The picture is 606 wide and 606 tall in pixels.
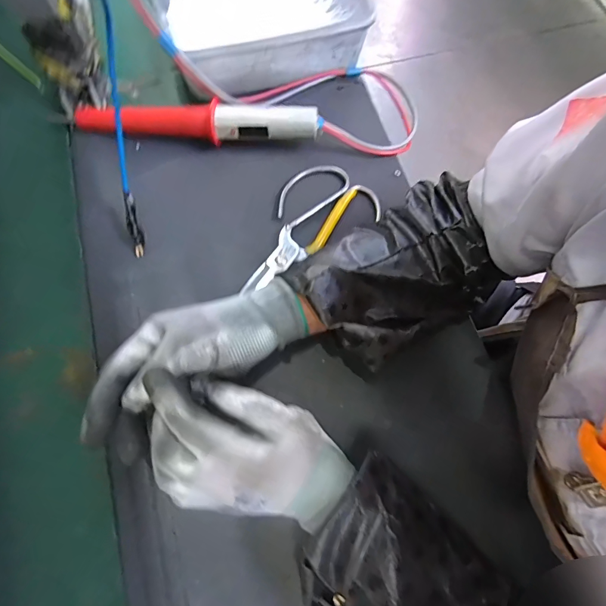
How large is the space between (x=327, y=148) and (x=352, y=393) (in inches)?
10.28

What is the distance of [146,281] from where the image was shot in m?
0.361

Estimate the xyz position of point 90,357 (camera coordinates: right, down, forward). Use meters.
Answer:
(-0.186, 0.048, 0.330)

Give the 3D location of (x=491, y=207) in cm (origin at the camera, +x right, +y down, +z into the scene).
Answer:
(14.0, -7.1, 27.9)

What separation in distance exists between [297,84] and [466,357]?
35.6 cm

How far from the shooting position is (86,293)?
13.95 inches

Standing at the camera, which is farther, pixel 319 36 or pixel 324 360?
pixel 319 36

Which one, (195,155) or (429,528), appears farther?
(195,155)

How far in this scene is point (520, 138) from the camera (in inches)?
10.36

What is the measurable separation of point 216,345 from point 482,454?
0.767 feet

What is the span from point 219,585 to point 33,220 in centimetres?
38.1

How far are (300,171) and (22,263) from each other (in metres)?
0.292

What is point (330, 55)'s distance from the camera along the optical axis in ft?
1.419

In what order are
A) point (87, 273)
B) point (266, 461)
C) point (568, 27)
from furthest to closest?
1. point (568, 27)
2. point (87, 273)
3. point (266, 461)

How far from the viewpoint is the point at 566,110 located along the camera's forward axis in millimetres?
245

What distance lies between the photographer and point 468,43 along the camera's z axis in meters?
1.507

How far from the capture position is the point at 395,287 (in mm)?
314

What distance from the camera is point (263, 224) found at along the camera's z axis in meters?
0.384

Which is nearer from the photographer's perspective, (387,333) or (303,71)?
(387,333)

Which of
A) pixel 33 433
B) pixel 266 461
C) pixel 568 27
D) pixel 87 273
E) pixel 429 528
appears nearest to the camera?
pixel 266 461

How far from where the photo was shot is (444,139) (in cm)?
136.7

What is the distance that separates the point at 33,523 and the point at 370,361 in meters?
0.293

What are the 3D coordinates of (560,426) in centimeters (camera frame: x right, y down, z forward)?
(16.5, 8.0, 24.2)
